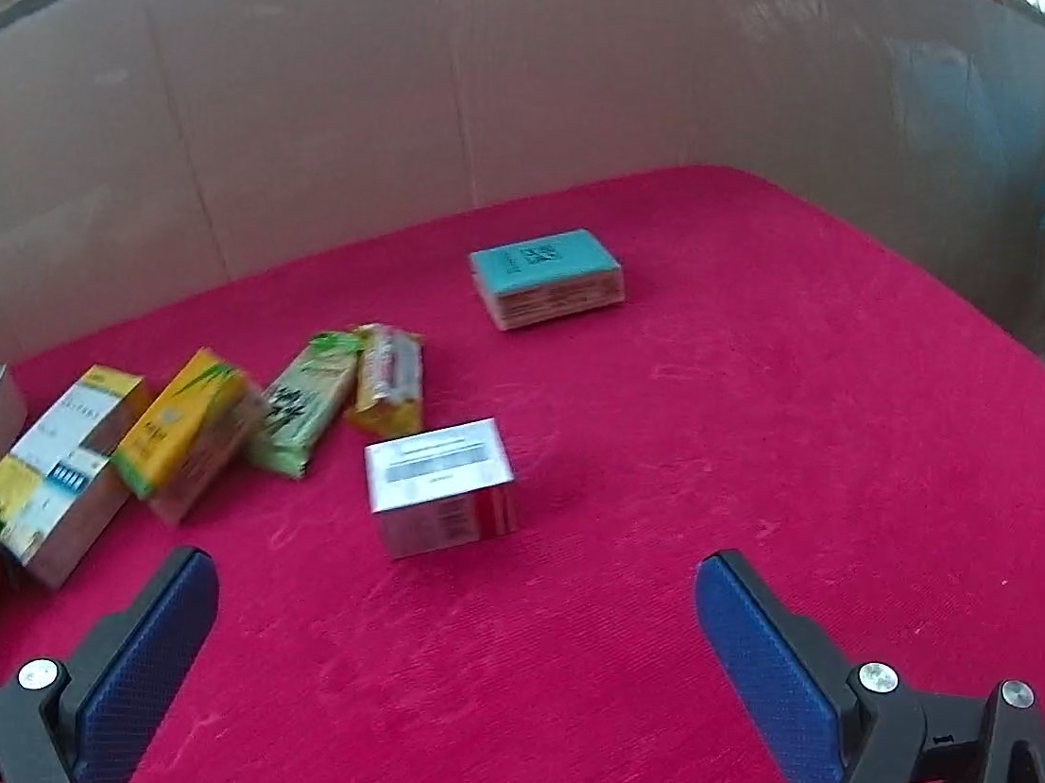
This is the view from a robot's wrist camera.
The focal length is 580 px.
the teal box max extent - 0.079 m
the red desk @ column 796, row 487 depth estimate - 0.208 m
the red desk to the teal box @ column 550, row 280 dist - 0.162 m
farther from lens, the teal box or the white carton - the teal box
